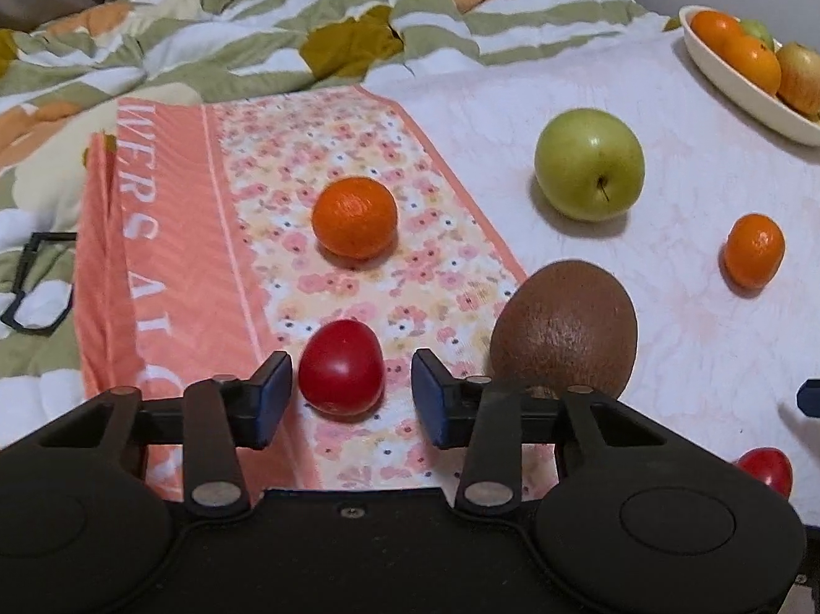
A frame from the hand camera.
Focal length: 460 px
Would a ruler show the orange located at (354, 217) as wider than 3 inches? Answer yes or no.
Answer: no
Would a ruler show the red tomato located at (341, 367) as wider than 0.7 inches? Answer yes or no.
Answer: yes
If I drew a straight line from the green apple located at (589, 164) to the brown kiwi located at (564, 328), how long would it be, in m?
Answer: around 0.082 meters
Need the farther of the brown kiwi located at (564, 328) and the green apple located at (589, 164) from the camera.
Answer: the green apple
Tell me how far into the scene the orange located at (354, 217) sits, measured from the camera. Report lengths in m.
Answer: around 0.184 meters
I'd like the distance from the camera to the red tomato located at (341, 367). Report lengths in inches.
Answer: around 5.8 inches
